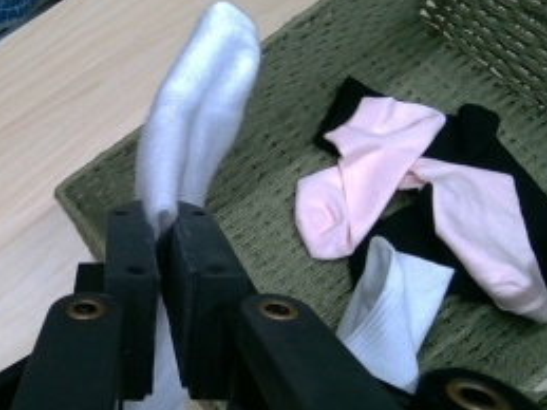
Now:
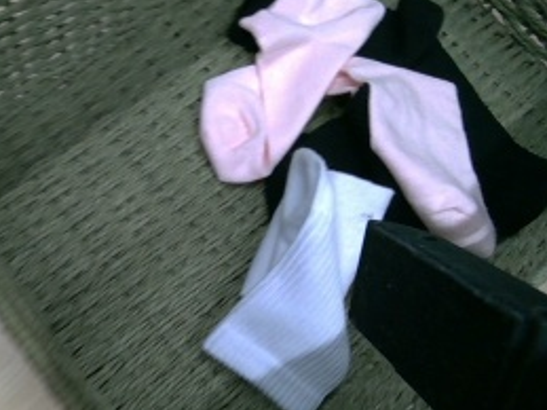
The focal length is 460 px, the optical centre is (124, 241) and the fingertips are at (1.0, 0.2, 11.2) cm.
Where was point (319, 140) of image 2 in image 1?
[392, 226]
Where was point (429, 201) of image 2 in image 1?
[488, 276]
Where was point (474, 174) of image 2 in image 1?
[531, 252]
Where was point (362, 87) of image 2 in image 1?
[426, 186]
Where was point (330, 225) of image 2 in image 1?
[401, 296]
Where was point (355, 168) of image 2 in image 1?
[423, 248]
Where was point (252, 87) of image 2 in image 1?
[336, 184]
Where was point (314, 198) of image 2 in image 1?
[387, 276]
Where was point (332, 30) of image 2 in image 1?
[400, 138]
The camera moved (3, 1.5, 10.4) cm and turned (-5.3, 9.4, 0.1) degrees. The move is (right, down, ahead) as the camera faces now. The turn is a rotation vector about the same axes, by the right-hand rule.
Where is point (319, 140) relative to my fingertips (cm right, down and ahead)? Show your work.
In image 1: (392, 226)
Lens distortion: small
Without the rotation = (392, 226) rotated by (5.3, -9.4, -0.1) degrees = (300, 185)
Parallax in y = 185 − 140 = 45 px
Pixels from centre = 185 − 241 = -56 px
Depth = (focal length × move down − pixels from centre × move ahead) ÷ parallax = (460 × 1.5 − (-56) × 10.4) ÷ 45 = (690 − (-582.4)) ÷ 45 = 1272.4 ÷ 45 = 28.3 cm
Right of the camera = (x − centre x) × depth ÷ focal length = (319 − 124) × 28.3 ÷ 460 = 12.0 cm
Down from the camera = (y − centre y) × depth ÷ focal length = (140 − 241) × 28.3 ÷ 460 = -6.2 cm
From the fingertips = (right, down, depth) − fingertips = (12.0, -6.2, 28.3) − (1.0, 0.2, 11.2) = (11.0, -6.4, 17.1) cm
Would the fingertips close on that exact spot? no
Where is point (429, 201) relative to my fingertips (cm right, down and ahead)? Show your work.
In image 1: (488, 276)
Lens distortion: small
Without the rotation = (488, 276) rotated by (5.3, -9.4, -0.1) degrees = (378, 231)
Parallax in x = 378 − 429 = -51 px
Pixels from centre = 378 − 124 = 254 px
Depth = (focal length × move right − pixels from centre × move ahead) ÷ parallax = (460 × 3 − 254 × 10.4) ÷ (-51) = (1380 − 2641.6) ÷ (-51) = -1261.6 ÷ (-51) = 24.7 cm
Right of the camera = (x − centre x) × depth ÷ focal length = (429 − 124) × 24.7 ÷ 460 = 16.4 cm
Down from the camera = (y − centre y) × depth ÷ focal length = (201 − 241) × 24.7 ÷ 460 = -2.1 cm
From the fingertips = (right, down, depth) − fingertips = (16.4, -2.1, 24.7) − (1.0, 0.2, 11.2) = (15.4, -2.3, 13.5) cm
Would the fingertips close on that exact spot? no
